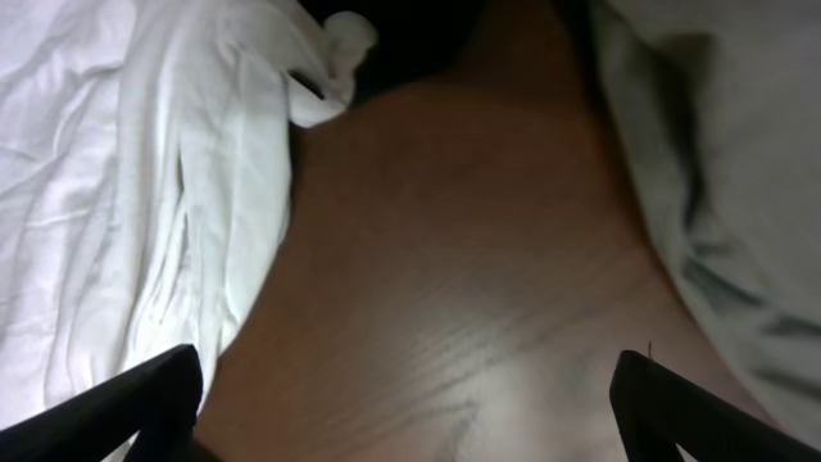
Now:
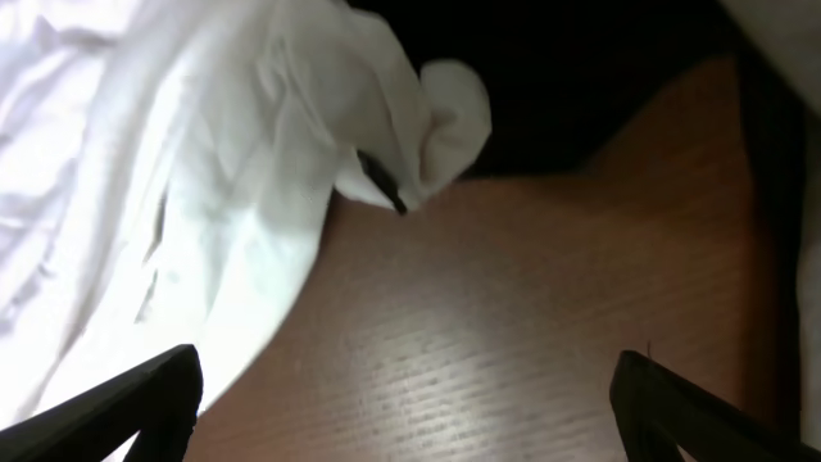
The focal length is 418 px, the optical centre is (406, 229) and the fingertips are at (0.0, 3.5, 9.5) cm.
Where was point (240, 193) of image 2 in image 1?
[227, 134]
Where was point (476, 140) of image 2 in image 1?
[358, 50]
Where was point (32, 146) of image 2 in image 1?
[83, 153]
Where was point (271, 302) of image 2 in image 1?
[267, 216]
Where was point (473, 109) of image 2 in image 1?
[359, 33]
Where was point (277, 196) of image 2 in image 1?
[253, 130]
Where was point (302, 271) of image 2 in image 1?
[284, 185]
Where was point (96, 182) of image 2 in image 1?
[132, 150]
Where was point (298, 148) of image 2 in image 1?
[258, 91]
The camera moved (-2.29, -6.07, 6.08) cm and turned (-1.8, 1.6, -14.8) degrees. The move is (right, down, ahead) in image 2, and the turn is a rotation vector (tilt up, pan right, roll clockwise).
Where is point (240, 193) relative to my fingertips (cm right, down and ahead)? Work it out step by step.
In image 1: (227, 134)
Lens distortion: small
Corrected for the turn = (227, 134) rotated by (1.8, -1.6, 14.8) degrees = (244, 74)
Disparity in y = 74 − 193 = -119 px
Pixels from centre = 74 − 229 = -155 px
Depth = (focal length × move down − pixels from centre × move ahead) ÷ disparity = (418 × (-6.07) − (-155) × 6.08) ÷ (-119) = (-2537.26 − (-942.4)) ÷ (-119) = -1594.86 ÷ (-119) = 13.4 cm
Right of the camera = (x − centre x) × depth ÷ focal length = (240 − 406) × 13.4 ÷ 418 = -5.3 cm
Down from the camera = (y − centre y) × depth ÷ focal length = (193 − 229) × 13.4 ÷ 418 = -1.2 cm
Offset = (right, down, depth) − fingertips = (-5.3, -1.2, 13.4) − (0.0, 3.5, 9.5) = (-5.3, -4.7, 3.9) cm
Between the fingers? no
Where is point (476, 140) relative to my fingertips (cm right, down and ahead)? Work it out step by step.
In image 1: (358, 50)
Lens distortion: small
Corrected for the turn = (358, 50) rotated by (1.8, -1.6, 14.8) degrees = (395, 26)
Disparity in y = 26 − 140 = -114 px
Pixels from centre = 26 − 229 = -203 px
Depth = (focal length × move down − pixels from centre × move ahead) ÷ disparity = (418 × (-6.07) − (-203) × 6.08) ÷ (-114) = (-2537.26 − (-1234.24)) ÷ (-114) = -1303.02 ÷ (-114) = 11.4 cm
Right of the camera = (x − centre x) × depth ÷ focal length = (476 − 406) × 11.4 ÷ 418 = 1.9 cm
Down from the camera = (y − centre y) × depth ÷ focal length = (140 − 229) × 11.4 ÷ 418 = -2.4 cm
Offset = (right, down, depth) − fingertips = (1.9, -2.4, 11.4) − (0.0, 3.5, 9.5) = (1.9, -5.9, 1.9) cm
Between the fingers? no
